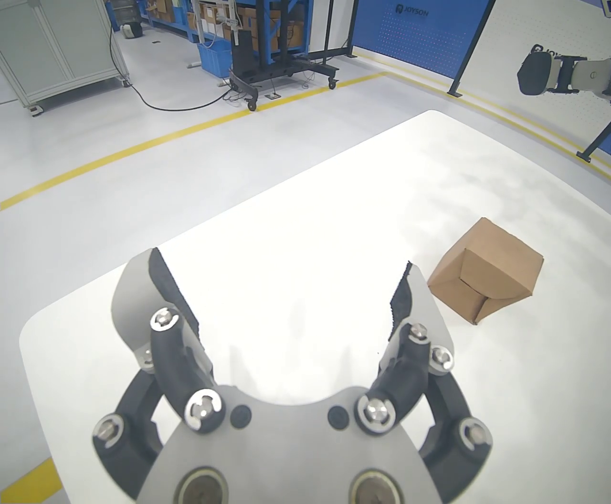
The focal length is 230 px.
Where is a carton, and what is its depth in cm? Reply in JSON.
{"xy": [487, 269], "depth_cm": 23.6}
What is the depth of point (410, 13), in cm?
231.8
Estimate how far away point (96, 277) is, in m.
0.927
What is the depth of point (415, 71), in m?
2.646
